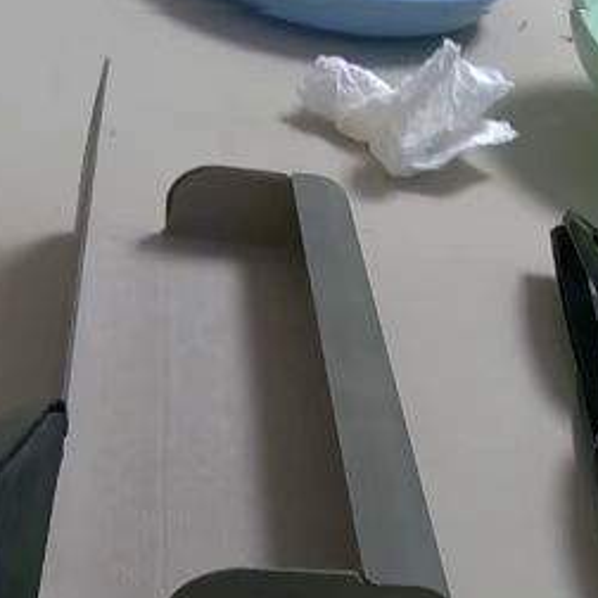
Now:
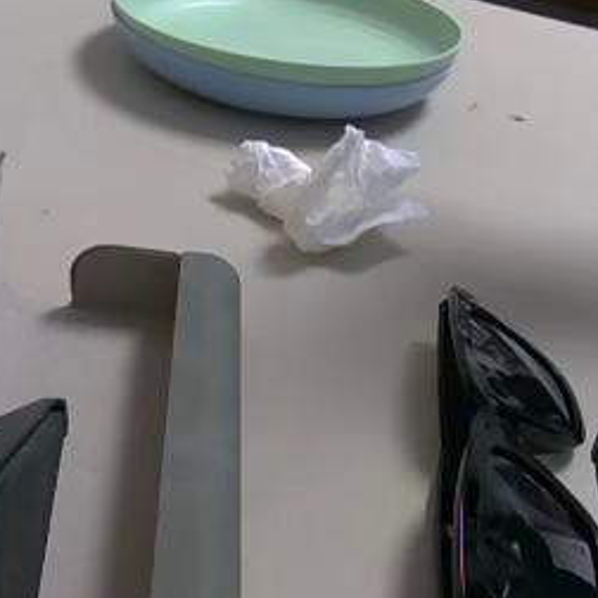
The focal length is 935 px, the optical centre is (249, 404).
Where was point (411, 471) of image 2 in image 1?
[551, 405]
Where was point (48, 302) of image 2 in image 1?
[141, 229]
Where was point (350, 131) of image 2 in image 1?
[447, 48]
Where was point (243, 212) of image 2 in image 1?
[318, 133]
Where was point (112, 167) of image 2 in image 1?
[173, 84]
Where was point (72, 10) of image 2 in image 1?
out of view
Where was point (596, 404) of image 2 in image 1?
out of view
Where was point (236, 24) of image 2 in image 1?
out of view
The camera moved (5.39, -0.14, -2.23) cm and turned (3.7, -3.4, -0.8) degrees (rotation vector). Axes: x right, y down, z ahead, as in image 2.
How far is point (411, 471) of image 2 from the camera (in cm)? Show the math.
In image 1: (551, 405)
Lens distortion: small
Corrected for the turn = (551, 405) rotated by (-3.7, 3.4, 0.8) degrees = (614, 471)
Disparity in x = 614 - 411 = 203 px
Pixels from centre = 614 - 249 = 365 px
Depth = (focal length * move right - pixels from centre * move ahead) / disparity = (935 * 5.39 - 365 * (-2.23)) / 203 = (5039.65 - (-813.95)) / 203 = 5853.6 / 203 = 28.8 cm
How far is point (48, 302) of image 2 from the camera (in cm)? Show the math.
In image 1: (141, 229)
Lens distortion: small
Corrected for the turn = (141, 229) rotated by (-3.7, 3.4, 0.8) degrees = (200, 290)
Disparity in x = 200 - 48 = 152 px
Pixels from centre = 200 - 249 = -49 px
Depth = (focal length * move right - pixels from centre * move ahead) / disparity = (935 * 5.39 - (-49) * (-2.23)) / 152 = (5039.65 - 109.27) / 152 = 4930.38 / 152 = 32.4 cm
